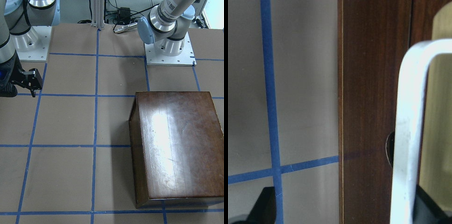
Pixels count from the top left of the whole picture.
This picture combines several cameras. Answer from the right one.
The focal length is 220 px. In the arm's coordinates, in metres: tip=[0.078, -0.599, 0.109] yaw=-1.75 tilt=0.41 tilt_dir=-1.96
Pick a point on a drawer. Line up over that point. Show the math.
Drawer: pixel (368, 93)
Where the gripper would land: (297, 144)
Offset right in the image: about 0.054 m
Offset up in the image: about 0.065 m
Image right, in the arm's axes = (cos(yaw), sin(yaw)) = (cos(-1.75), sin(-1.75)) = (-0.178, -0.984)
Image up, in the arm's axes = (-sin(yaw), cos(yaw)) = (0.984, -0.178)
Move = offset right * image right + offset up * image up = 0.054 * (-0.178, -0.984) + 0.065 * (0.984, -0.178) = (0.054, -0.065) m
Goal = tip + move = (0.078, -0.599) + (0.054, -0.065) = (0.132, -0.664) m
Distance to move = sqrt(0.054^2 + (-0.065)^2) = 0.085 m
Lined up already (within 0.02 m)? 0.085 >= 0.02, so no
